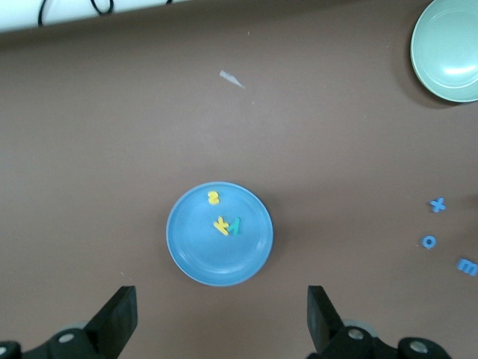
**Question:** How far do the fingertips need to slide left or right to match up with the blue plate at pixel x=219, y=235, in inches?
**Answer:** 1.2 inches to the left

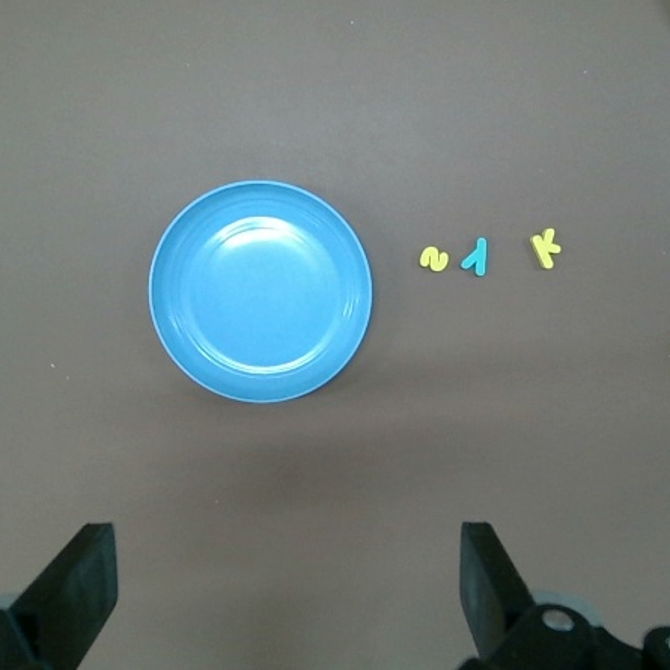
**Question:** How far do the fingertips need to slide left or right to match up with the blue plate at pixel x=259, y=279, in inches?
**Answer:** 2.0 inches to the left

